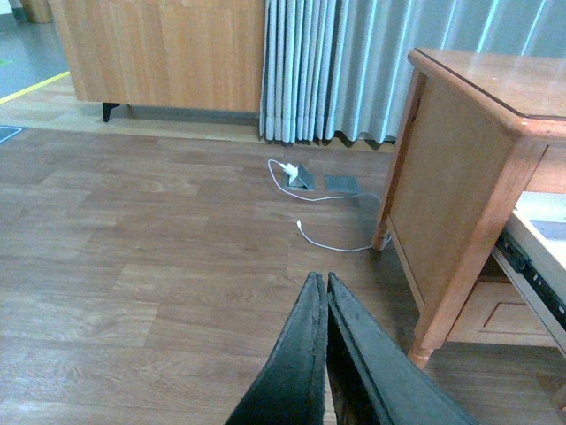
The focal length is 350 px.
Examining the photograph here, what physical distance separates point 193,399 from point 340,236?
23.77 inches

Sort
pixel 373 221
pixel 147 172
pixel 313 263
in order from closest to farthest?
1. pixel 313 263
2. pixel 373 221
3. pixel 147 172

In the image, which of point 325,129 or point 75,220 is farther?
point 325,129

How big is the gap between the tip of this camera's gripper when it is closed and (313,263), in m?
0.86

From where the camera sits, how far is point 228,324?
0.77 m

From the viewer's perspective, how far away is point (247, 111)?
1.62m

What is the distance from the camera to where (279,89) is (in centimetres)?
143.0

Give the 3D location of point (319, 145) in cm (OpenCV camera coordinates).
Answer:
(16.5, -32.4, 159.0)

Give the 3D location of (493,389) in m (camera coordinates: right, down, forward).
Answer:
(0.402, 0.327, 0.667)

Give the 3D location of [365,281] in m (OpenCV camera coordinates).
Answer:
(0.211, 0.162, 0.901)

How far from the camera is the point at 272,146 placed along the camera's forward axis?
5.085 ft

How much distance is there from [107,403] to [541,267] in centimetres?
69.3

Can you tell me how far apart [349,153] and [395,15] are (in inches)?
21.62

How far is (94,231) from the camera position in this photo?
1.00 m

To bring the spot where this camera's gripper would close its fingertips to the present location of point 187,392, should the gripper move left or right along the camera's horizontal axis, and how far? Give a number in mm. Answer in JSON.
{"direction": "left", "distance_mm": 184}

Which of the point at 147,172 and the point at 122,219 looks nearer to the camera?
the point at 122,219

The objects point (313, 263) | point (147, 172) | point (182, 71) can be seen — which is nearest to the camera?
point (313, 263)

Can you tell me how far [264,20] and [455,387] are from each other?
51.03 inches

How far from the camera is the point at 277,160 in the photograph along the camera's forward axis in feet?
4.72

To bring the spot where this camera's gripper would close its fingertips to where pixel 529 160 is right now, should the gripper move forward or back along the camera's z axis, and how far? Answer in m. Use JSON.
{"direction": "forward", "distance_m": 0.300}

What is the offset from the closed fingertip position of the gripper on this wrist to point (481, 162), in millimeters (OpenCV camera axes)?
(250, -91, 358)

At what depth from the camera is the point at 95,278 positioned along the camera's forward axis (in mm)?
859

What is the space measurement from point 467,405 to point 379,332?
71.9 centimetres

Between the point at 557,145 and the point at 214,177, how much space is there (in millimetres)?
1067

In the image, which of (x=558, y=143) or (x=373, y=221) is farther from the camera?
(x=373, y=221)

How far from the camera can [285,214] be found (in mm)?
1126

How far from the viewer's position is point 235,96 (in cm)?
157.8
